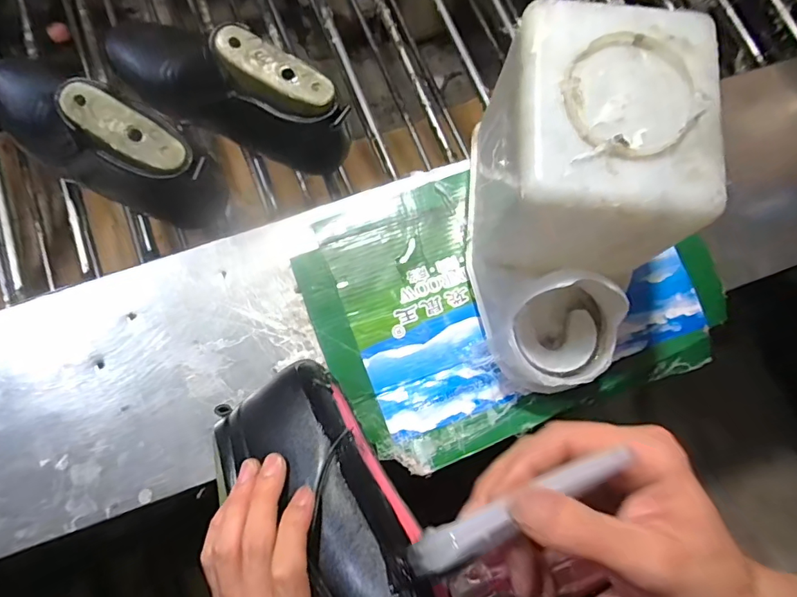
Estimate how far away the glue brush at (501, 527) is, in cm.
24.1
